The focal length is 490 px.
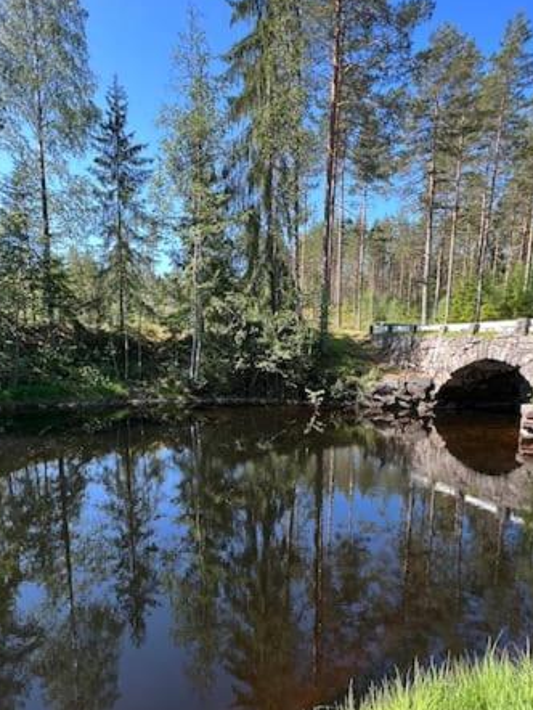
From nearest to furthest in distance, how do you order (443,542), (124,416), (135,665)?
(135,665)
(443,542)
(124,416)

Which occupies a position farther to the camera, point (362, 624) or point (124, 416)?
point (124, 416)

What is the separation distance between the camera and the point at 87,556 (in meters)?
5.77

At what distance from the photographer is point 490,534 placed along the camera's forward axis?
631 cm

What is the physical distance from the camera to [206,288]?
17002 mm

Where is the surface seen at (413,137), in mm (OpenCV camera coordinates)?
(5770, -8288, 20494)

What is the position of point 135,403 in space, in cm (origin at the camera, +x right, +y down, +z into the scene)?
(-465, 185, 1763)

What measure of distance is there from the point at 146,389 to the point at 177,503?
10.9 m

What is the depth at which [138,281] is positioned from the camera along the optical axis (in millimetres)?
19355

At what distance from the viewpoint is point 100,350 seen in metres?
19.4

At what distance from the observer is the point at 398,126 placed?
696 inches

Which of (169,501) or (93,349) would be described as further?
(93,349)

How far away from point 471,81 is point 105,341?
17.1 m

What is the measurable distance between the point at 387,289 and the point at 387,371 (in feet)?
81.7

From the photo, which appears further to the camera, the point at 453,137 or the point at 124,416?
the point at 453,137

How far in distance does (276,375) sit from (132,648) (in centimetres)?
1439

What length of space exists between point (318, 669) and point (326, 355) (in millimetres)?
15328

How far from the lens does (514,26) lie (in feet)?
70.4

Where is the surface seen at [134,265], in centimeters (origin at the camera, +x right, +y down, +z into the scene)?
(-490, -315, 1917)

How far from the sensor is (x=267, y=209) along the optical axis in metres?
17.7

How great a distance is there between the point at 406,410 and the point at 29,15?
1722 centimetres

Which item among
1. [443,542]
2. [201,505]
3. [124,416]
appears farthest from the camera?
[124,416]

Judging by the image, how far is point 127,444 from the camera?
38.4ft
